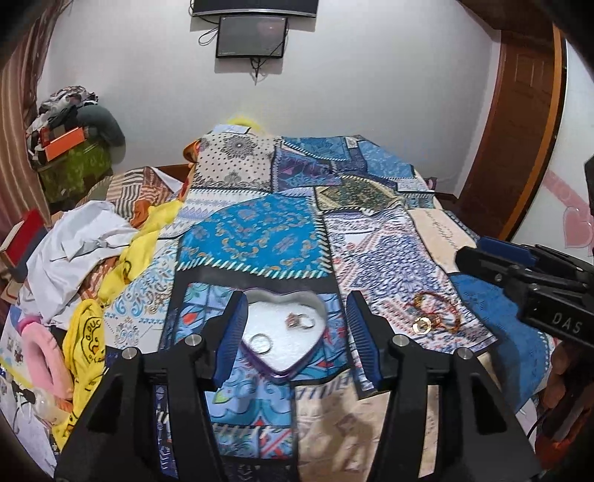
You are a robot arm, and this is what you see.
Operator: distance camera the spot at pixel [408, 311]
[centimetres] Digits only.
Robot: 22.6
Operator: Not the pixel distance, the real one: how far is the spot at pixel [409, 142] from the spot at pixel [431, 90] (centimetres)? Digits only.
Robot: 50.8
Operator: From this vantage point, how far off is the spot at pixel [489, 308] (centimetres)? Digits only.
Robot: 20.7
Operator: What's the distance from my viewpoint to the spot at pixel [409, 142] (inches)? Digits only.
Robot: 61.8
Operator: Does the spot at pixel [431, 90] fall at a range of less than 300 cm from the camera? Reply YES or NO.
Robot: YES
